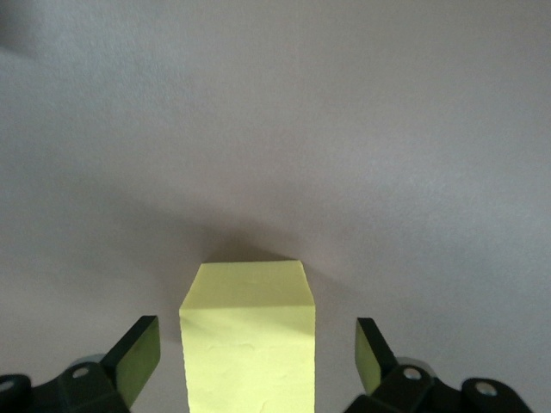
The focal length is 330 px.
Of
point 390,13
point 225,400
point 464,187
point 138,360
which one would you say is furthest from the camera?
point 464,187

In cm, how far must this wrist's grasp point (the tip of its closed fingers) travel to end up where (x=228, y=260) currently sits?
5.7

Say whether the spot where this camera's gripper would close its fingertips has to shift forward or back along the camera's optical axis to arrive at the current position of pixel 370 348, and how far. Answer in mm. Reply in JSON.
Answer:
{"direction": "back", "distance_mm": 37}

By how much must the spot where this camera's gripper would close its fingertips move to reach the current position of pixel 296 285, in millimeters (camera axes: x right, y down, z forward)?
(20, -23, 11)

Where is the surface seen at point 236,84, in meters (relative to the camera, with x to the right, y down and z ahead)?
(-0.024, -0.071, 0.187)

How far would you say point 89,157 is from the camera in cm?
19.2

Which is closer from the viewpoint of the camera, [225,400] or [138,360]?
[138,360]

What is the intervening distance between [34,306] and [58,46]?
0.158 meters

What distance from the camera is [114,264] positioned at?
0.206 meters

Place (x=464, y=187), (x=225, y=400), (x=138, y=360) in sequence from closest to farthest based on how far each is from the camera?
(x=138, y=360), (x=225, y=400), (x=464, y=187)

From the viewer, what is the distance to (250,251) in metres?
0.207

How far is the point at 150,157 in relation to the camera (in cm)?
19.4

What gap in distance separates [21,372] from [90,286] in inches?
3.08

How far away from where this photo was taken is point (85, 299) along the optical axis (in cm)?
21.0

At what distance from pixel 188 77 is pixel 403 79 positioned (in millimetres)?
122

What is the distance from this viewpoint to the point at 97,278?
20.7 centimetres

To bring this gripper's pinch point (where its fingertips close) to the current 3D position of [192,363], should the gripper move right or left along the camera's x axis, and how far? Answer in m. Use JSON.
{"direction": "left", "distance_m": 0.030}

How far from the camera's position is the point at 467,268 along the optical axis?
21.5cm

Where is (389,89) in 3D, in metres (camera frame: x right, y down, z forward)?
(0.064, -0.070, 0.191)

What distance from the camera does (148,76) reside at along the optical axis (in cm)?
18.5

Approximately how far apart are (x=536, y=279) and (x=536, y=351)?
0.054 meters

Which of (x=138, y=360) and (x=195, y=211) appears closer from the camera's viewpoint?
(x=138, y=360)

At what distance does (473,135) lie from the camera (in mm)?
198

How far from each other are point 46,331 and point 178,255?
102 millimetres

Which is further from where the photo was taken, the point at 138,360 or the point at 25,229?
the point at 25,229

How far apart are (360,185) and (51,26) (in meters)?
0.192

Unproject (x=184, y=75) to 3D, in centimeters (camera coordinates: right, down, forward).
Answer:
(-5.2, -7.5, 18.5)
